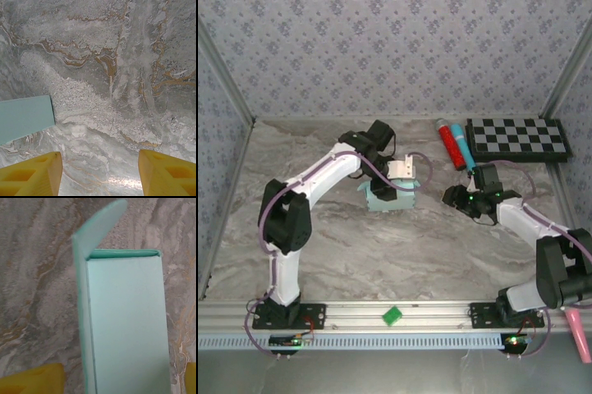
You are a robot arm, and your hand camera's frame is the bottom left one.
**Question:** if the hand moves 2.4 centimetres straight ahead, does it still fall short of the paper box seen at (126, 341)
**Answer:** no

